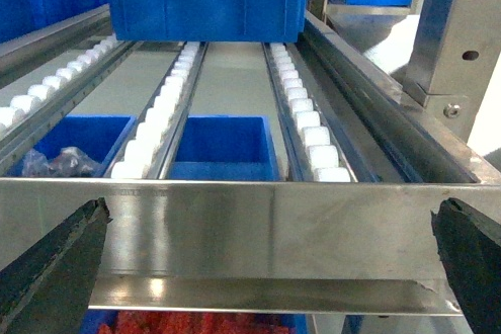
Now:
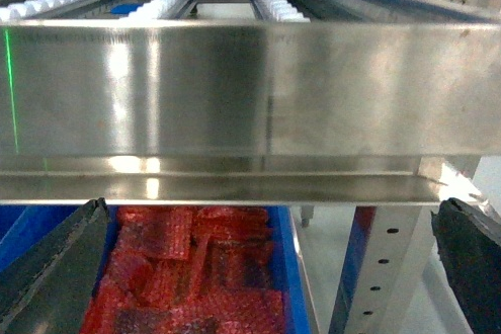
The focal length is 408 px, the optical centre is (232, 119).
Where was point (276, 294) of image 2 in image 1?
[284, 330]
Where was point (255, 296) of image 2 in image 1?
[264, 333]
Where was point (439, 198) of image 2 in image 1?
[427, 306]
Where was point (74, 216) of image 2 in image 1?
on the gripper
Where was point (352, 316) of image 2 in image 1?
out of view
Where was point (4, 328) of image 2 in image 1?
on the gripper
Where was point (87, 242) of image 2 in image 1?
on the gripper
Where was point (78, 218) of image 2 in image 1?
on the gripper
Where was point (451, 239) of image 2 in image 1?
on the gripper
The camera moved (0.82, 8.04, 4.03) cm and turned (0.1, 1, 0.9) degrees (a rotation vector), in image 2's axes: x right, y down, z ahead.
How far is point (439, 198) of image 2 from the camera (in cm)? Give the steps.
Match in image 1: (427, 306)
Lens distortion: small
With the camera's turn undone = (427, 306) rotated by (-0.1, -1, -0.9) degrees = (421, 302)
Shift in y = 302 - 198 = 104 px
Pixels from centre = 302 - 119 = 183 px
Depth = (focal length * move down - pixels from centre * move ahead) / shift = (408 * 8.04 - 183 * 4.03) / 104 = (3280.32 - 737.49) / 104 = 2542.83 / 104 = 24.5 cm
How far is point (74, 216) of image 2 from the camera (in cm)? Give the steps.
Match in image 1: it moves with the camera, so can't triangulate
Estimated depth ~ 9.1 cm
